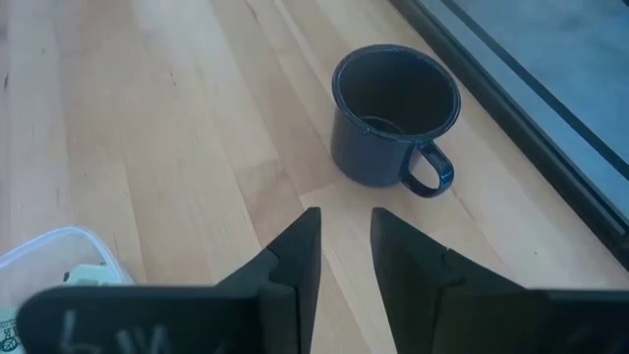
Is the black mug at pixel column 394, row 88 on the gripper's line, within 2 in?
No
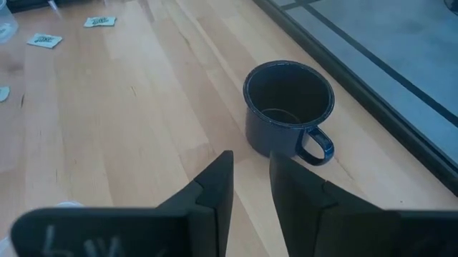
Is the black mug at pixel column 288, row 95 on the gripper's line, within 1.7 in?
No
